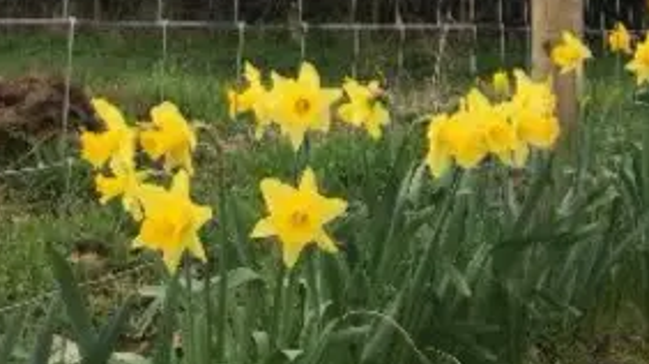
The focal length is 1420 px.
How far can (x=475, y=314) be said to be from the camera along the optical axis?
2.64 meters

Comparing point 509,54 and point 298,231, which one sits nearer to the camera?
point 298,231

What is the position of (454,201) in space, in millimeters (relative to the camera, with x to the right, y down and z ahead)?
(238, 35, 2618)

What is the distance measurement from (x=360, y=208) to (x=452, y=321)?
36 centimetres

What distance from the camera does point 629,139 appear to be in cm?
451

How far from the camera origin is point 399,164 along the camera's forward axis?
8.64 ft

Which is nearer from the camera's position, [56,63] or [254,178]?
[254,178]

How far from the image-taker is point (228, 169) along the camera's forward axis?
4.05 metres

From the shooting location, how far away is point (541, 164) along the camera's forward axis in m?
2.92

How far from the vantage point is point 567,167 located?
143 inches

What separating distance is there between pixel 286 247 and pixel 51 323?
0.50 metres

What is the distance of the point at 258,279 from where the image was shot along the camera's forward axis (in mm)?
2326

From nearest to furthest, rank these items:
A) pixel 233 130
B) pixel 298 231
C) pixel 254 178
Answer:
pixel 298 231 → pixel 254 178 → pixel 233 130

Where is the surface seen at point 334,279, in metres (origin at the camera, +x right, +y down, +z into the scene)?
(0.02, 0.16, 2.41)

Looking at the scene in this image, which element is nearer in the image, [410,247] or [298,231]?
[298,231]

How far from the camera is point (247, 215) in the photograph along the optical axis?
108 inches

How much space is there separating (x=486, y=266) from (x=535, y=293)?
0.19m

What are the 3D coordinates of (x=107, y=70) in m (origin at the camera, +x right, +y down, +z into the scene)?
(-0.93, -0.48, 6.06)

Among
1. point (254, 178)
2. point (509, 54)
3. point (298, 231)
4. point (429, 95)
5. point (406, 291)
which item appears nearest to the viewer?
point (298, 231)

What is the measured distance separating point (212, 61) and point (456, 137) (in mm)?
4597

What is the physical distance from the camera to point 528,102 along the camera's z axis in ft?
8.55

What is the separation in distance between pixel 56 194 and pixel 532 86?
1.67 metres

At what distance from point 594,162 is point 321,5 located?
3.84 metres
